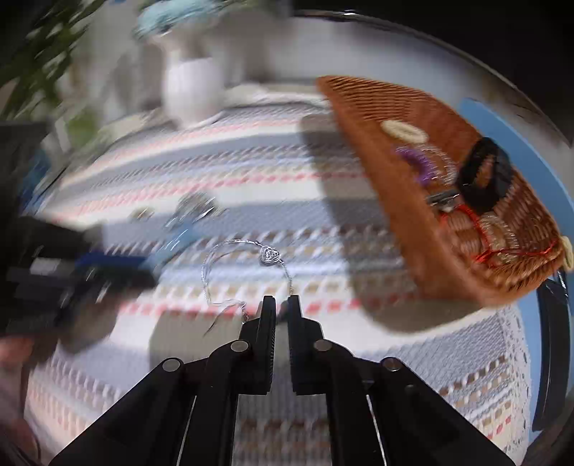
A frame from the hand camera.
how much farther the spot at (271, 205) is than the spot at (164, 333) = 2 inches
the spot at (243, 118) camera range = 11 inches
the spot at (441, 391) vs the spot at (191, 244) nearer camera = The spot at (441, 391)
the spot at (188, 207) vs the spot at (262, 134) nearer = The spot at (188, 207)
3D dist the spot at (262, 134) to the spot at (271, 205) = 5 inches
